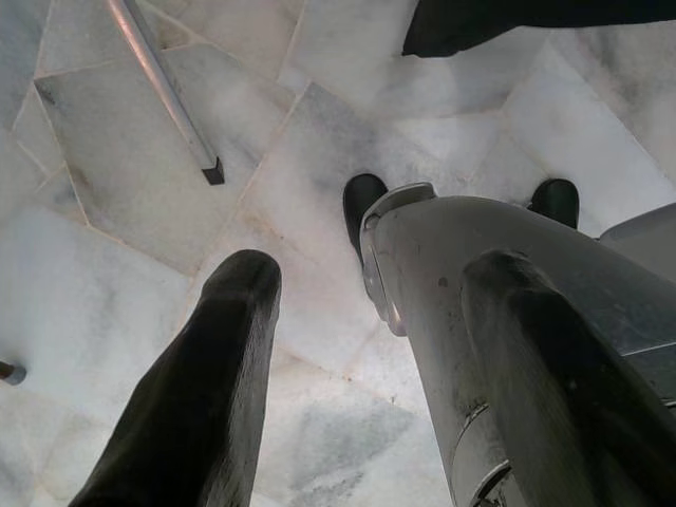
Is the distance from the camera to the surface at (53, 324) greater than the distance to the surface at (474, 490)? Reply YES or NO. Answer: YES
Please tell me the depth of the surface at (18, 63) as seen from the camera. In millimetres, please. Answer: The camera is 536 mm from the surface at (18, 63).
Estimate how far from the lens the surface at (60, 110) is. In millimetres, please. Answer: Roughly 551 mm.
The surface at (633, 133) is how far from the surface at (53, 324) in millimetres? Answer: roughly 853 mm
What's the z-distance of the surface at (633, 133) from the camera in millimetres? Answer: Roughly 579 mm.
